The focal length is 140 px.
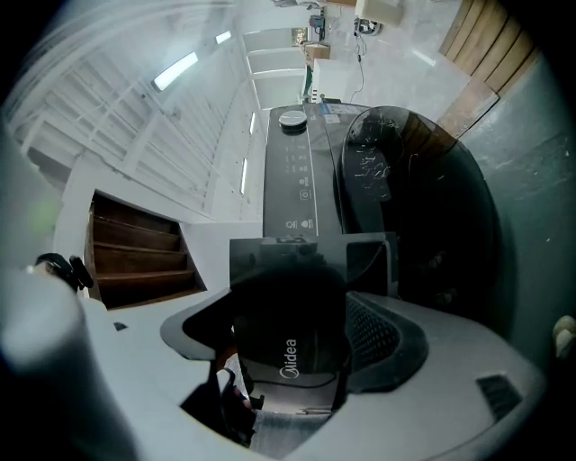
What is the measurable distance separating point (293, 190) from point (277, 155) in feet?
0.299

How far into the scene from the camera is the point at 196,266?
1599mm

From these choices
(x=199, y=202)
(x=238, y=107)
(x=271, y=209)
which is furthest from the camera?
(x=238, y=107)

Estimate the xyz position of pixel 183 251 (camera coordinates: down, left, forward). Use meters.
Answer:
(0.332, 1.472, 1.611)

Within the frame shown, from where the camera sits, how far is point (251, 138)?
458.7 centimetres

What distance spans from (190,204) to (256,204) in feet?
11.025

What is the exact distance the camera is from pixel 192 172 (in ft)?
6.946

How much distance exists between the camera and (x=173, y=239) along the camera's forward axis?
1.521 metres

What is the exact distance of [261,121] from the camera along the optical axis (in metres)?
5.147

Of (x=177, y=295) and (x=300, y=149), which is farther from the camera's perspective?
(x=177, y=295)

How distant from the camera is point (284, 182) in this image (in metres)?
0.245

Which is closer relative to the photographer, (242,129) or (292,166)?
(292,166)

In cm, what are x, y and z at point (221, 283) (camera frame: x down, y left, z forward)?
(70.3, 85.3, 156.4)

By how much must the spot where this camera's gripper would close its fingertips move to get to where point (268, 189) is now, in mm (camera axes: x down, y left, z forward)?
(-124, 31, 141)

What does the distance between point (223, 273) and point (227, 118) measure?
401.4 cm

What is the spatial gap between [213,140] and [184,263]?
2812 mm

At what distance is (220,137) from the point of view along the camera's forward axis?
2892 millimetres

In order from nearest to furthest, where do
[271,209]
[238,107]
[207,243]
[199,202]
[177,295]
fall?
1. [271,209]
2. [177,295]
3. [207,243]
4. [199,202]
5. [238,107]

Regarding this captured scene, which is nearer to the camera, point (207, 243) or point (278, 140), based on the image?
point (278, 140)

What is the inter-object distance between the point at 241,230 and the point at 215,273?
663mm

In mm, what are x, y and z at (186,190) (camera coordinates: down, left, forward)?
(-651, 1785, 2019)

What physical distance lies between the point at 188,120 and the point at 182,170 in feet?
3.241

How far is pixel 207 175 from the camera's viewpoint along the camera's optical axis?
2610 millimetres

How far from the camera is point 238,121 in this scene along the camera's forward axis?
357.3 cm

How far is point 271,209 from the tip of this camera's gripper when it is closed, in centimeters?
15.9

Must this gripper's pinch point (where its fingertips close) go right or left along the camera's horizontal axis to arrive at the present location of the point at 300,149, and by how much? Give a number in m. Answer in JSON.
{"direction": "right", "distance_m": 0.029}

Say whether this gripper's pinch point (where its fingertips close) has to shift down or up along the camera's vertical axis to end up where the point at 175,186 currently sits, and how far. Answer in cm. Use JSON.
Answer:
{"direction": "up", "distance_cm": 69.6}
